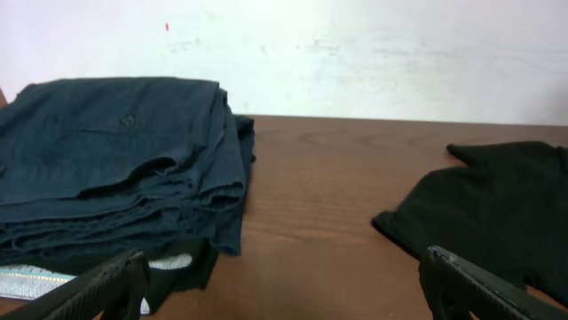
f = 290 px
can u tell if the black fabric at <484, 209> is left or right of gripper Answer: right
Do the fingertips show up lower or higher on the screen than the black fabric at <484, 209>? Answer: lower
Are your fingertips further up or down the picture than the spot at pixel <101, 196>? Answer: down
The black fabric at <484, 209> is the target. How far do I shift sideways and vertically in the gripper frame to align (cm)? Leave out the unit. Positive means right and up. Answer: 25.5, -14.7
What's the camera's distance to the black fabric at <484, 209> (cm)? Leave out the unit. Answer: 36.9
